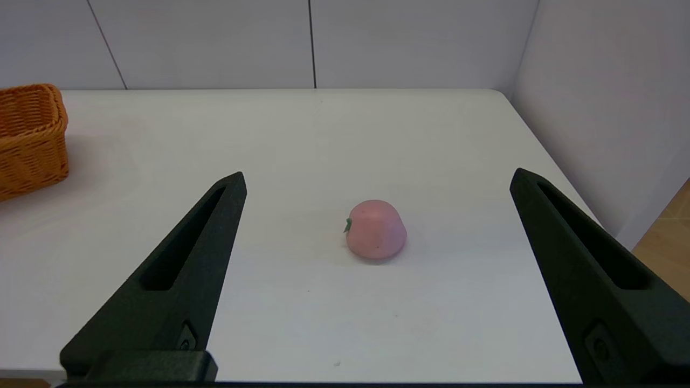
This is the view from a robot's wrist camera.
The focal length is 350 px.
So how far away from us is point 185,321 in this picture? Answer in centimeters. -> 7.6 centimeters
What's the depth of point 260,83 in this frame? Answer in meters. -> 0.684 meters
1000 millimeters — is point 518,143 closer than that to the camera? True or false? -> true
